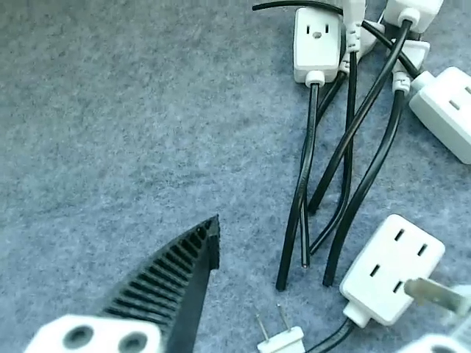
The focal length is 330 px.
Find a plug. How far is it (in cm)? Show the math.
Position in the image: (401, 253)
Opposite edges: (355, 322), (418, 228)
Size in pixels = sqrt((418 - 355)**2 + (322 - 228)**2) = 113 px
Actual size ~ 5.6 cm
Depth = focal length * actual size / size in pixels = 330 * 5.6 / 113 = 16.4 cm
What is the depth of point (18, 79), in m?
0.280
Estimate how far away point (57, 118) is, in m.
0.257
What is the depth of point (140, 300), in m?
0.088
